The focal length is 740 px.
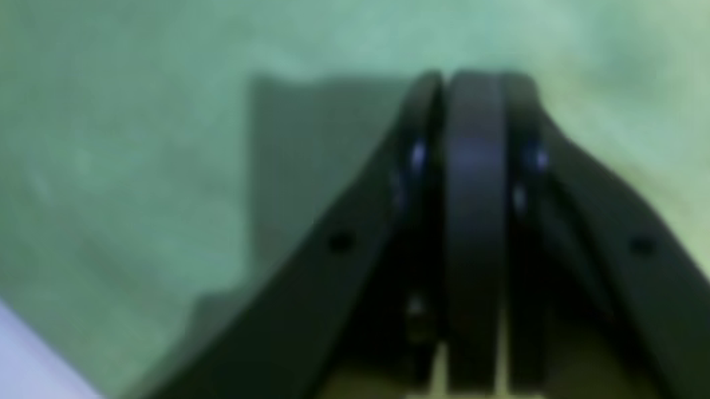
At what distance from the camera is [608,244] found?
0.255ft

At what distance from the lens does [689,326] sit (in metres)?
0.066

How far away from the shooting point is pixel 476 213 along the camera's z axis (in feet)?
0.294

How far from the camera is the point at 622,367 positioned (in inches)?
2.74

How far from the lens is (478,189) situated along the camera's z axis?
9.0 cm

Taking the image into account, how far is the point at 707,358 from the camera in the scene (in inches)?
2.43

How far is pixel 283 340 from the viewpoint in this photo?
0.072m

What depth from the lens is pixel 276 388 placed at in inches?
2.61
